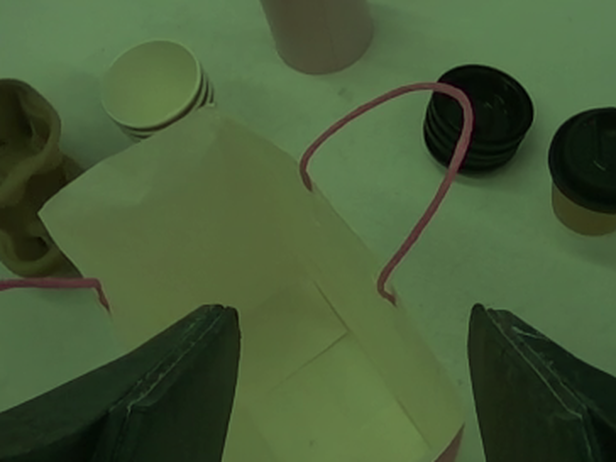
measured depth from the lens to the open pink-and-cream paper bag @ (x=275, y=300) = 600 millimeters
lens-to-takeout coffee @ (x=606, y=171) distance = 477 millimeters
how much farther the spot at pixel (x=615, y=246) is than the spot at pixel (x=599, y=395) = 466 millimeters
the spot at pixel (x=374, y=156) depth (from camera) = 635 millimeters
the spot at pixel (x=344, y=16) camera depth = 621 millimeters
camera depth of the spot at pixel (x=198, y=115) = 369 millimeters
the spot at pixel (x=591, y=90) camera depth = 615 millimeters
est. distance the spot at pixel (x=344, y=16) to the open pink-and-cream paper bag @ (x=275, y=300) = 273 millimeters
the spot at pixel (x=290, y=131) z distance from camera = 665 millimeters
